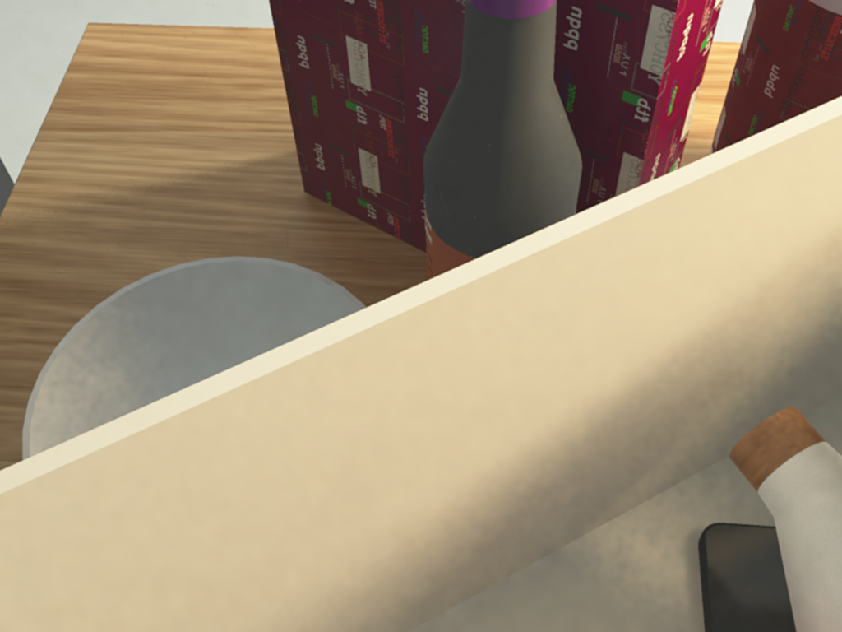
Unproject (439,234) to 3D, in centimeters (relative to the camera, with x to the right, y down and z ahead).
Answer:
(0.7, -3.1, 37.2)

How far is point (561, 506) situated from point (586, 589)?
0.051m

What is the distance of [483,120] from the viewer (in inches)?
12.90

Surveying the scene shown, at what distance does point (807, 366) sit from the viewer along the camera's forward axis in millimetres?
400

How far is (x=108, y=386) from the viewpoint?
0.450m

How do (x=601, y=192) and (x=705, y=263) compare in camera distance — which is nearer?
(x=705, y=263)

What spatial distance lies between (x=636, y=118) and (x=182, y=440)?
226mm

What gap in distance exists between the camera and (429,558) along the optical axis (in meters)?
0.347

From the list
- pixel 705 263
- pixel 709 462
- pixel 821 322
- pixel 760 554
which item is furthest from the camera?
pixel 709 462

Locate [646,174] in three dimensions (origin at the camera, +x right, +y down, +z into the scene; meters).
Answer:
(0.092, -0.058, 0.394)

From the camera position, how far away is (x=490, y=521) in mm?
350

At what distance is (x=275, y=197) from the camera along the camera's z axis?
546 millimetres

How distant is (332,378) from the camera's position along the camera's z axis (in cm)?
22.9

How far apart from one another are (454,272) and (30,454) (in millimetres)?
253

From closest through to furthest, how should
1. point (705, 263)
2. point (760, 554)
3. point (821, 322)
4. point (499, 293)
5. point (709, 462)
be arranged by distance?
point (499, 293)
point (705, 263)
point (821, 322)
point (760, 554)
point (709, 462)

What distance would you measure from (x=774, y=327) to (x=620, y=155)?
9.1cm

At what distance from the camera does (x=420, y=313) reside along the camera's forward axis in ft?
0.745

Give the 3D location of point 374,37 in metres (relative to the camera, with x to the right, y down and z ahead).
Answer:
(-0.020, -0.121, 0.419)

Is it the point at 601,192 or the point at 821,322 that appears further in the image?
the point at 601,192

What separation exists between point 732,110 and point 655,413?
18.8 cm

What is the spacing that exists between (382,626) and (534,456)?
0.104 m

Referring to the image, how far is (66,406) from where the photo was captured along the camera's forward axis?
1.415 ft
